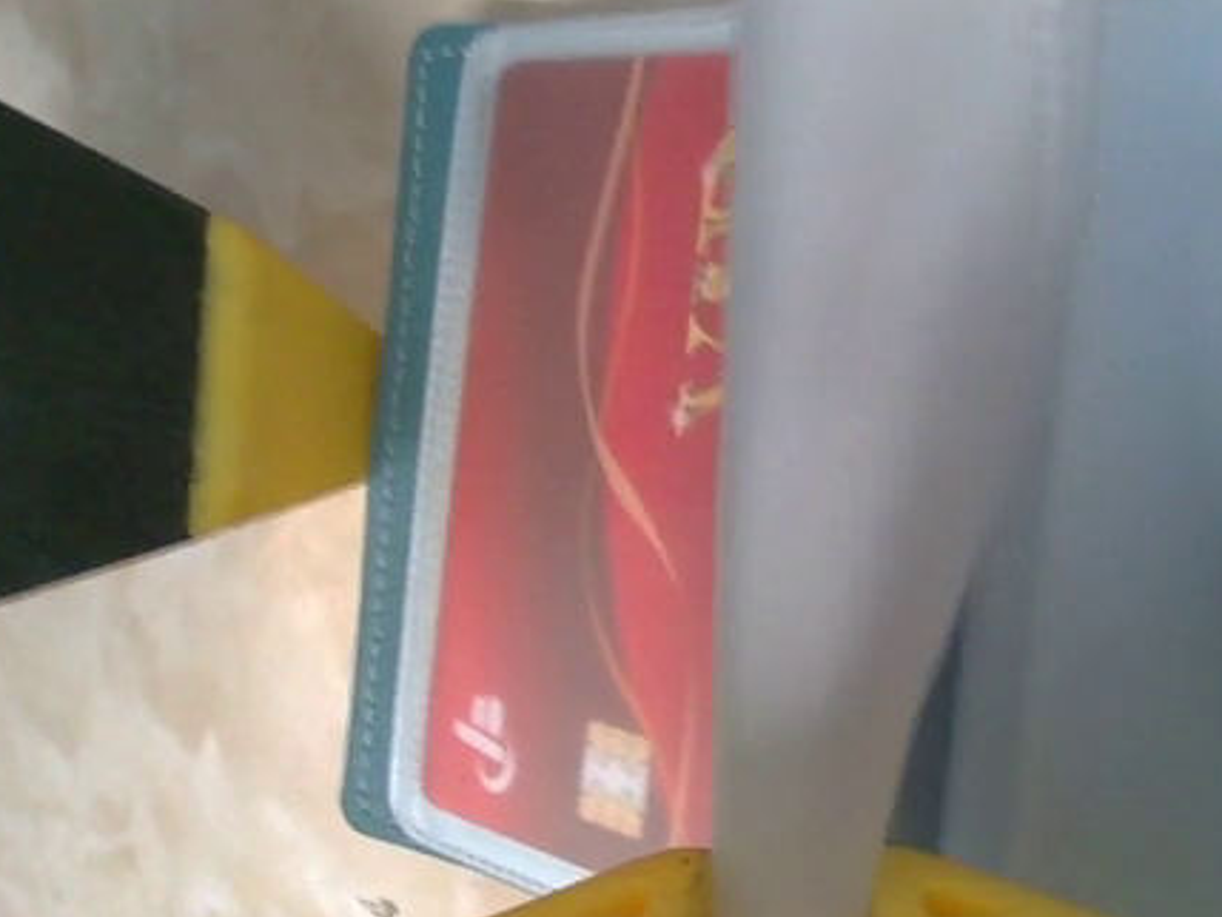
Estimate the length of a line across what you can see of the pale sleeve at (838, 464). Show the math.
Physical size: about 2.8 cm
Endpoints: (722, 460), (1018, 471)
Size in pixels = sqrt((1018 - 722)^2 + (471 - 460)^2) = 296 px
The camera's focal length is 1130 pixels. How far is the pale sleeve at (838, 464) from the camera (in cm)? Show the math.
Depth = focal length * physical size / size in pixels = 1130 * 2.8 / 296 = 10.7 cm
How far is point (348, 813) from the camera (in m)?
0.138
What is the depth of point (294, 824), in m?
0.168
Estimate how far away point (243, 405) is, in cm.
12.4
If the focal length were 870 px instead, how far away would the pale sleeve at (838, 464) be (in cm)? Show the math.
Depth = focal length * physical size / size in pixels = 870 * 2.8 / 296 = 8.2 cm
